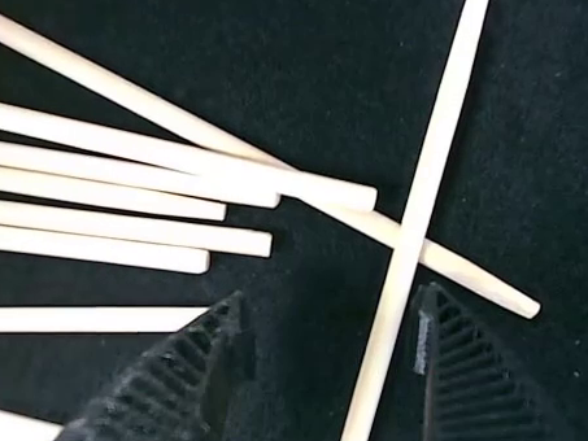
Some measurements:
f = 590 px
farther from camera (the point at (159, 196) vs the point at (177, 370)): The point at (159, 196).
lens-to-point at (387, 298) distance: 5.3 inches.
depth to the point at (268, 380): 5.4 inches.
lens-to-single pale wooden chopstick at (406, 256) distance: 5.2 inches.
distance the point at (123, 156) to the point at (387, 298): 2.7 inches.
camera-to-point at (404, 73) distance: 5.5 inches.
